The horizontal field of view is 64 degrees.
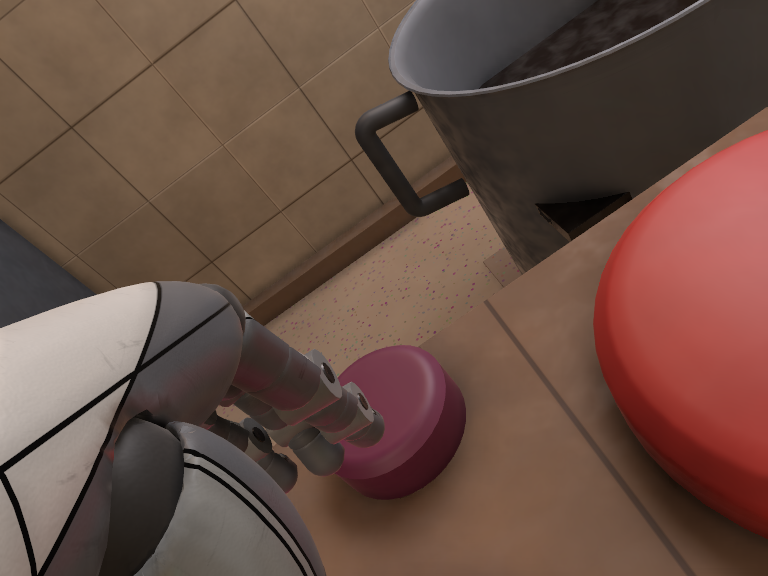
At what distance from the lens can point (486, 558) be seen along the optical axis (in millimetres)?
331

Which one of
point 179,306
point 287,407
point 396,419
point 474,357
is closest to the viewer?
point 179,306

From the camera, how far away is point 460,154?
1.044m

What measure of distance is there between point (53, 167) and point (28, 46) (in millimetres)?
318

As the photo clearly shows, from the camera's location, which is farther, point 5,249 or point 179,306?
point 5,249

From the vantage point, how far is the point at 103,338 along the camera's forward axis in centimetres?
8.9

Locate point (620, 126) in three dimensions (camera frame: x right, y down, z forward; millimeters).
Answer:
(318, -217, 820)

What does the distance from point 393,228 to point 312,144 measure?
0.387 meters

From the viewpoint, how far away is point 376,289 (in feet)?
6.222

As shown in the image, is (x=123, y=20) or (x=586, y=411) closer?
(x=586, y=411)

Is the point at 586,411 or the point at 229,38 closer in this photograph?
the point at 586,411

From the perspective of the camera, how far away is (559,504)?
1.079 ft

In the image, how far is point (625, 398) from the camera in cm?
31.2

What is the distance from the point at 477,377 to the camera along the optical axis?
1.359 ft

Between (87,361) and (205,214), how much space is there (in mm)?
1889

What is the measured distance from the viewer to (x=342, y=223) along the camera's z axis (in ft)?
6.681

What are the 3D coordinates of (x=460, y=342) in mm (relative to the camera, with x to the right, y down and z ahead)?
(56, 40, 443)

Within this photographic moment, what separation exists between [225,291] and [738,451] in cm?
23.3

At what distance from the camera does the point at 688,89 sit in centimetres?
78.0

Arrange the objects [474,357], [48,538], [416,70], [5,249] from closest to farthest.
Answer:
[48,538], [474,357], [416,70], [5,249]

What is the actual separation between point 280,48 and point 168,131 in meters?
0.392

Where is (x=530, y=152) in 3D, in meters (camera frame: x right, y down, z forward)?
(0.217, -0.200, 0.900)

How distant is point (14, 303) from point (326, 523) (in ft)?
4.800
